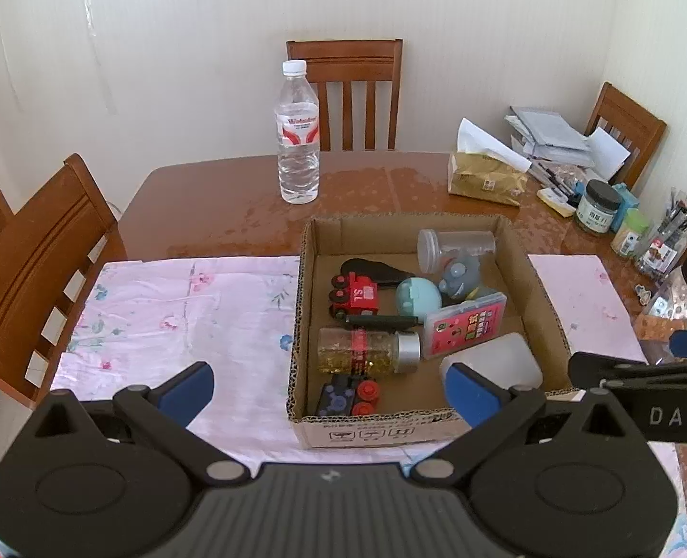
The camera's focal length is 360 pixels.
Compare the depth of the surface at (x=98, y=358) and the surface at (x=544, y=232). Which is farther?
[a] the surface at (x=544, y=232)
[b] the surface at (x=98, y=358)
[a]
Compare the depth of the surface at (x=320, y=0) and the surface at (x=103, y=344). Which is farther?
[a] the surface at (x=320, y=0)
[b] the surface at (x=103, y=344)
[a]
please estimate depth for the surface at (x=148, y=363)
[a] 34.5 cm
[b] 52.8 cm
[a]
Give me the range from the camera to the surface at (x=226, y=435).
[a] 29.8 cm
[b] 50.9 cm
[a]
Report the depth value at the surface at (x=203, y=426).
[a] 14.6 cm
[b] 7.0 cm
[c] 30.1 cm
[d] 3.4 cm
[c]
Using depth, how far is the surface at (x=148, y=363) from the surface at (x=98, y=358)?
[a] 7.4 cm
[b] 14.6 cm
[a]
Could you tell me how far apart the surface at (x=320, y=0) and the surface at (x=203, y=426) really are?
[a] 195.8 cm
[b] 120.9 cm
[b]
